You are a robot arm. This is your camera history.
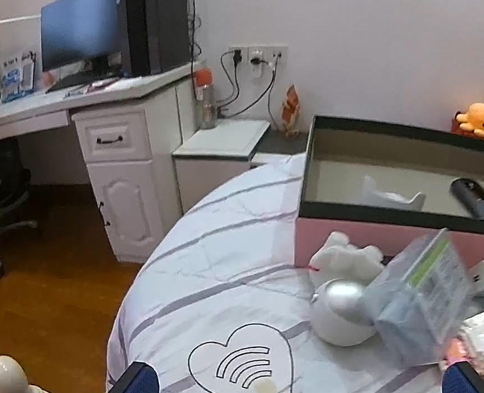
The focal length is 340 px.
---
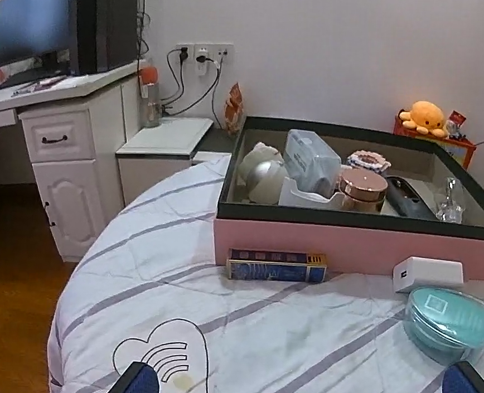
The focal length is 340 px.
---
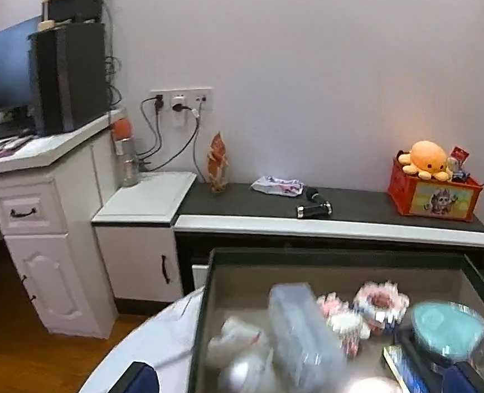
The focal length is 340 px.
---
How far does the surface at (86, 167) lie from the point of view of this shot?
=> Somewhere near 108.7 cm.
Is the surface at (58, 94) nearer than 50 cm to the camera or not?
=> no
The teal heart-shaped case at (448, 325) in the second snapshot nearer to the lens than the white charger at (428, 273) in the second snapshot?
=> yes
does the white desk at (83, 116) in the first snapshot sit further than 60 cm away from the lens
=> yes
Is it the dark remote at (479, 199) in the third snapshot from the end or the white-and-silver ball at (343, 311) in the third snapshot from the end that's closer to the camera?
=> That would be the white-and-silver ball.
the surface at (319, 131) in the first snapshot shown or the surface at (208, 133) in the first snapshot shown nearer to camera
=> The surface at (319, 131) in the first snapshot shown is closer to the camera.
